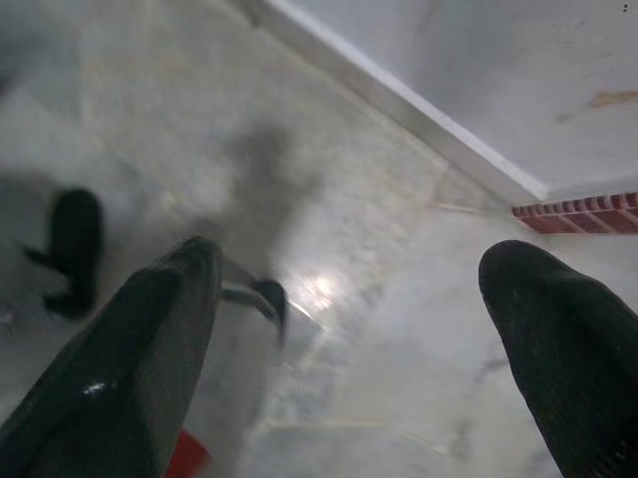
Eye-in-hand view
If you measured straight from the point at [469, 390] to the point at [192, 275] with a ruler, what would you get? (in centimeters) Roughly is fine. 68 cm
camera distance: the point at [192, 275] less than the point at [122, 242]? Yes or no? yes
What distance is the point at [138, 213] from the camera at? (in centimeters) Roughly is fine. 59 cm
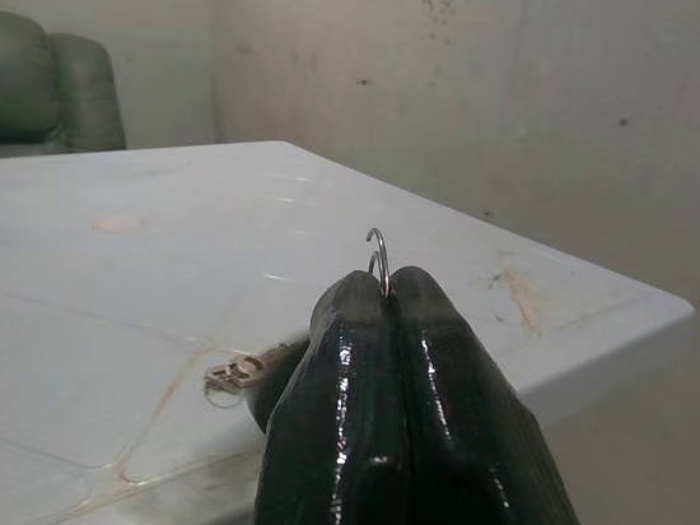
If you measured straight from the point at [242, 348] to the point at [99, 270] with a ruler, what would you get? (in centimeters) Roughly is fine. 18 cm
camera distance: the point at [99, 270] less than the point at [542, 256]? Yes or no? yes
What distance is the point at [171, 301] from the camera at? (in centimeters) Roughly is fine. 37 cm
